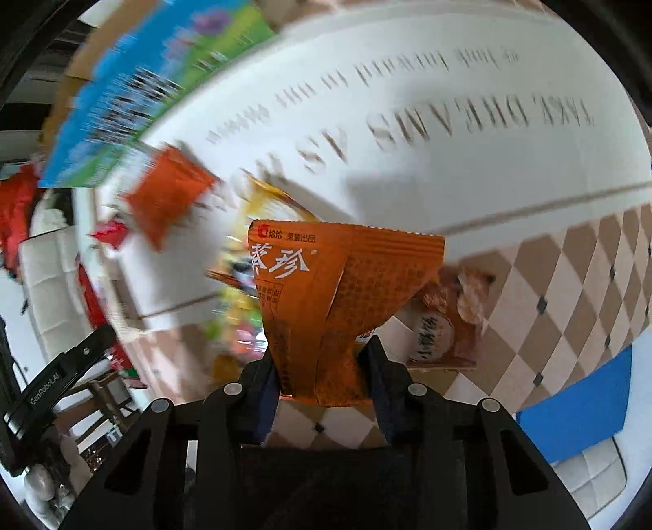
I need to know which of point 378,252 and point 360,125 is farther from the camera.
Point 360,125
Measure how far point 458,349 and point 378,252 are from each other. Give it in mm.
214mm
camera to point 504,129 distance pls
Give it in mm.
167mm
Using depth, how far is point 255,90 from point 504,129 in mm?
264mm
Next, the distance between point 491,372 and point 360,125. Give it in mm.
296mm
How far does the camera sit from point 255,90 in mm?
212mm
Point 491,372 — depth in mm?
226mm
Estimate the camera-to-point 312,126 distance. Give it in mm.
211mm
